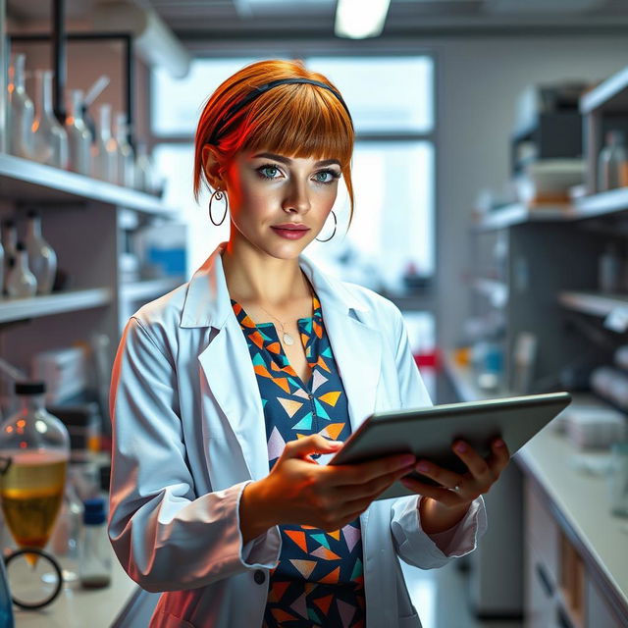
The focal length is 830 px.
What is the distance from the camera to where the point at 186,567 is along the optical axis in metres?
1.07

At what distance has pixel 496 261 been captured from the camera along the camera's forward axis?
5562 millimetres

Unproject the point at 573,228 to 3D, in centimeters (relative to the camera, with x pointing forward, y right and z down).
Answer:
(395, 124, -41)

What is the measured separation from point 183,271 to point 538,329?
6.56 ft

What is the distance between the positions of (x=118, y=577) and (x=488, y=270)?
14.0 ft

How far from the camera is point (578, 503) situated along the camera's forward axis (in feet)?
7.48

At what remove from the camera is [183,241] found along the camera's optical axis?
467cm

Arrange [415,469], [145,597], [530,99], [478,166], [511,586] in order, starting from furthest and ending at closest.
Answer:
[478,166], [530,99], [511,586], [145,597], [415,469]

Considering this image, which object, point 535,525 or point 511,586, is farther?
point 511,586

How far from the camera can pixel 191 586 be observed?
1.09 m

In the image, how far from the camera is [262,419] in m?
1.19

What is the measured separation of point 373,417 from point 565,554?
6.19 ft

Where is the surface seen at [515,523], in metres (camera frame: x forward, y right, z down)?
(3.62, 0.88, 0.92)

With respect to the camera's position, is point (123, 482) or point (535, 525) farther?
point (535, 525)

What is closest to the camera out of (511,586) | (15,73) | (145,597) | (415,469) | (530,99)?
(415,469)

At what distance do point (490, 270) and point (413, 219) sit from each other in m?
0.72

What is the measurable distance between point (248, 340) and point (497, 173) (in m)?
4.84

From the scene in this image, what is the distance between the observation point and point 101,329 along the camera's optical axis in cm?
328

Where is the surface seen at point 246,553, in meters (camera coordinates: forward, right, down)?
(1.06, -0.09, 0.31)

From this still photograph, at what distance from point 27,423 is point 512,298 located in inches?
100

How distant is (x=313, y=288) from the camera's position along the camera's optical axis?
1423 millimetres

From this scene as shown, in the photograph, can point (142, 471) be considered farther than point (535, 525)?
No

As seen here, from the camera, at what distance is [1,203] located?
3102 mm
